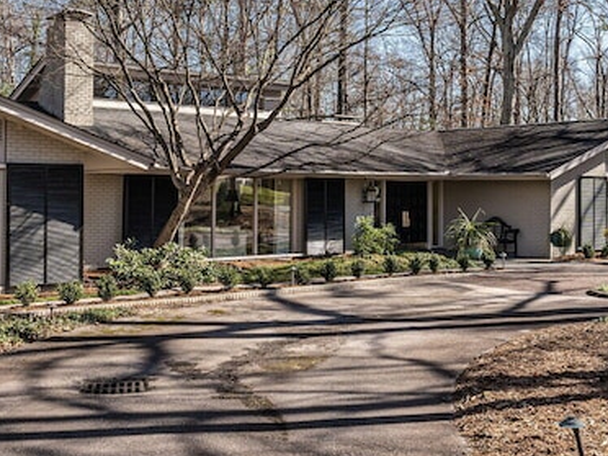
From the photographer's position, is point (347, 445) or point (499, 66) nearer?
point (347, 445)

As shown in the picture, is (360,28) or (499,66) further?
(499,66)

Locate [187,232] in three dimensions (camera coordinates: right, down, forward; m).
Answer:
(-2.76, 0.12, 17.26)

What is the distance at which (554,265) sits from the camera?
19828 mm

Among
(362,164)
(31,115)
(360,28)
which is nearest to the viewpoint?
(31,115)

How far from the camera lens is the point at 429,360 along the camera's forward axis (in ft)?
29.2

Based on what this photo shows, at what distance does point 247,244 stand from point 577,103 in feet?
119

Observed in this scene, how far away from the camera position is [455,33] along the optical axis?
37192 millimetres

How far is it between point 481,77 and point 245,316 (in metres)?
30.1

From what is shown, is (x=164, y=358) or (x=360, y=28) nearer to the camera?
(x=164, y=358)

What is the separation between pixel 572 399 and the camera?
7.15m

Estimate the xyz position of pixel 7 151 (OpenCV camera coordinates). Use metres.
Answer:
(-5.28, -1.37, 12.65)

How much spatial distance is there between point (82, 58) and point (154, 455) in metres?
11.7

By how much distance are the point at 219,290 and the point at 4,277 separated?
3.99 m

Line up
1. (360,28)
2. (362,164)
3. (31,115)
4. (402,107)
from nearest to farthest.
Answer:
1. (31,115)
2. (360,28)
3. (362,164)
4. (402,107)

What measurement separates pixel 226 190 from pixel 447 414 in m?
11.8

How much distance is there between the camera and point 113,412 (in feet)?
22.0

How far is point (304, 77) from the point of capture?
559 inches

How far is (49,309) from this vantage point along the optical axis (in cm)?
1162

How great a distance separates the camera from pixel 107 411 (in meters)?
6.75

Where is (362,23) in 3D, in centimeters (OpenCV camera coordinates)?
(120, -430, 1566)

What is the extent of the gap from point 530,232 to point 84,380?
16.3 meters

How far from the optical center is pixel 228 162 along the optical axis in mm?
14229
